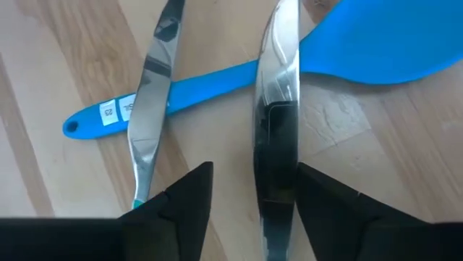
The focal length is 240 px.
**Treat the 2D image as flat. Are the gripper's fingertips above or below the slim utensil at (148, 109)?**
The gripper's fingertips appear below the slim utensil at (148, 109) in the 2D image.

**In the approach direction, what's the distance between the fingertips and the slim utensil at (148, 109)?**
It's 1.2 cm.

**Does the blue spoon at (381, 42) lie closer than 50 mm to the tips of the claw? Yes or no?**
no

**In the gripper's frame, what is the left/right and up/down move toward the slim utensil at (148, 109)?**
The gripper should go 5.0 cm to the left and 2.6 cm up.

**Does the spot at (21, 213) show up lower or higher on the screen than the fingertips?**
In the camera image, the spot at (21, 213) appears lower than the fingertips.

